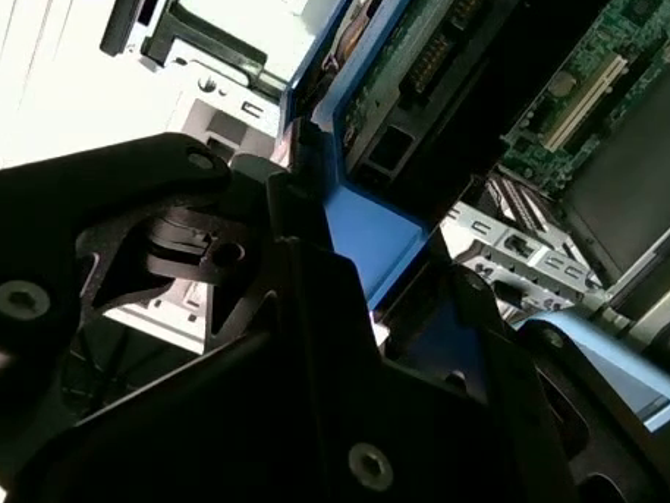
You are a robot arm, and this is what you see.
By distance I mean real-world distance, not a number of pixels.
Operator: Distance from the spot at pixel (x=358, y=264) to the spot at pixel (x=615, y=173)? Tell me briefly.
Robot: About 37.0 cm, straight-line.
Operator: Which has more distance from the camera: the spot at pixel (x=358, y=264) or the spot at pixel (x=40, y=90)? Tell me briefly.
Robot: Probably the spot at pixel (x=40, y=90).
Operator: I'd like to know the distance between the spot at pixel (x=528, y=134) and the spot at pixel (x=40, y=90). Answer in a sentence.
Robot: It comes to 40.5 cm.
